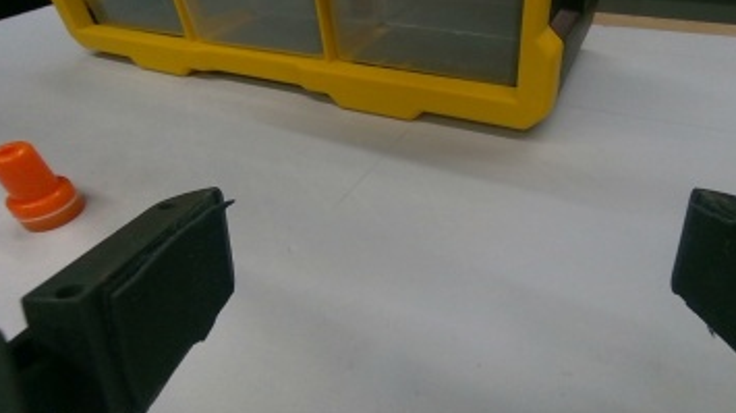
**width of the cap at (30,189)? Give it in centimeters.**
2.4 centimeters

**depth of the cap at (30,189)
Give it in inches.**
7.8 inches

